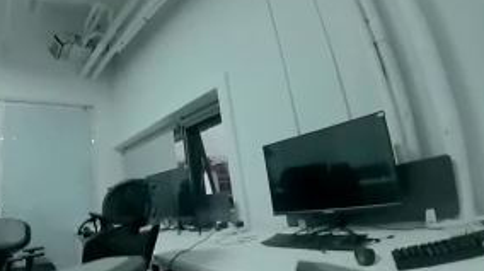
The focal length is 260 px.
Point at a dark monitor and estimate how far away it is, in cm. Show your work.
Position in the image: (341, 167)
Edge pixels: (324, 129), (338, 210)
Apparent span = √((338 − 324)² + (210 − 129)²) = 82 px
Actual span ≈ 34.8 cm
Distance from the camera = focal length × actual span ÷ apparent span = 260 × 34.8 ÷ 82 = 110.3 cm
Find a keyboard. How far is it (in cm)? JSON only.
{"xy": [432, 249], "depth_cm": 55.8}
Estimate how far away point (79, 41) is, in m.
2.919
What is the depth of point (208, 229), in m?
1.726
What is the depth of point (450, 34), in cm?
85.8
